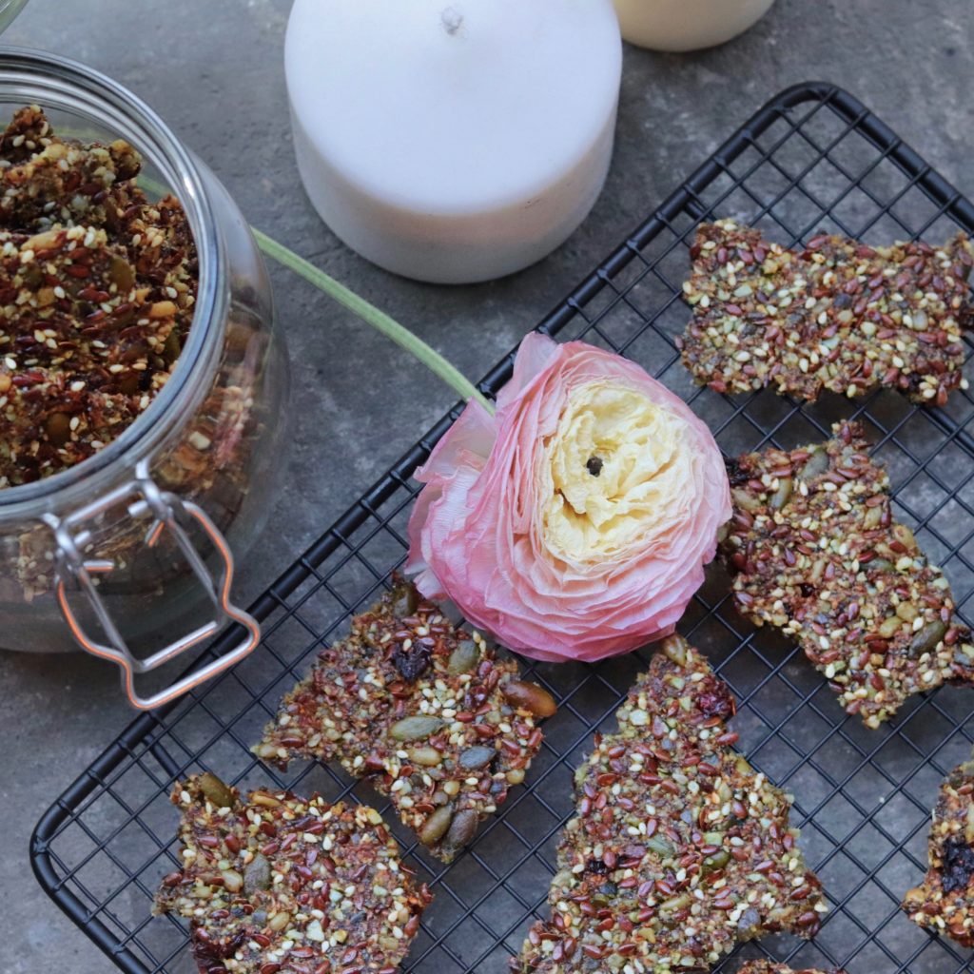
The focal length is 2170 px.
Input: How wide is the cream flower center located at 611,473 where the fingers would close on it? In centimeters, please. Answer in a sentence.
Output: The real width of the cream flower center located at 611,473 is roughly 3.2 cm.
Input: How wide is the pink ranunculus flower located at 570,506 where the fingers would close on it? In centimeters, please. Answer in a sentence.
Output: The real width of the pink ranunculus flower located at 570,506 is roughly 6.5 cm.
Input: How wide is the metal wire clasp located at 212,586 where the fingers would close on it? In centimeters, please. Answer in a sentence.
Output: The real width of the metal wire clasp located at 212,586 is roughly 4.0 cm.
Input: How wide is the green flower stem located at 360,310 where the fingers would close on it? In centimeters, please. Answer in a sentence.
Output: The real width of the green flower stem located at 360,310 is roughly 0.4 cm.
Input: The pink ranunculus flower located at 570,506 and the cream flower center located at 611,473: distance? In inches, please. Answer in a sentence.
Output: The pink ranunculus flower located at 570,506 and the cream flower center located at 611,473 sit about 0.4 in from each other.
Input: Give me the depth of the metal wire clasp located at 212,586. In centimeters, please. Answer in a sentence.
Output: From the viewpoint of this photo, the metal wire clasp located at 212,586 is 42.1 cm away.
